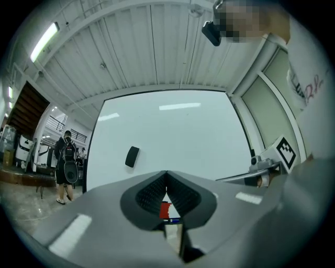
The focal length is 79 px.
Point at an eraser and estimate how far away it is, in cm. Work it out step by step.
Position in the image: (132, 156)
Opposite edges: (127, 167), (135, 147)
Span in pixels = √((135 − 127)² + (167 − 147)²) = 22 px
Actual span ≈ 10.8 cm
Distance = focal length × actual span ÷ span in pixels = 79 × 10.8 ÷ 22 = 38.8 cm
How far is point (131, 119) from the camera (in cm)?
49.8
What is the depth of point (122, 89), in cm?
158.4
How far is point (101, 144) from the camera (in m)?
0.439
